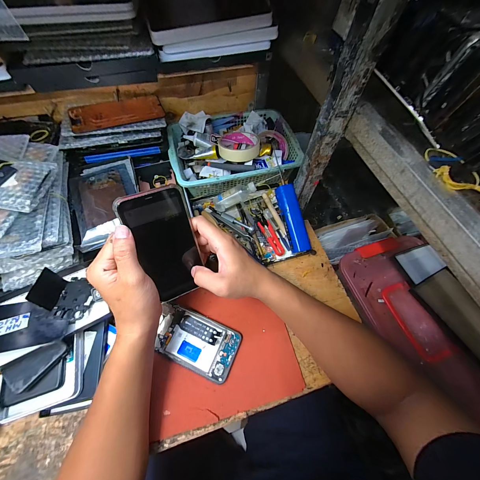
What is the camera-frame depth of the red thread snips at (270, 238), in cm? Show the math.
Opposite edges: (259, 221), (280, 256)
Actual size parallel to the image plane ~ 8.2 cm
Apparent size = sqrt((280 - 259)**2 + (256 - 221)**2) = 41 px
Focal length ~ 220 px
Depth = focal length * actual size / apparent size = 220 * 8.2 / 41 = 44.0 cm
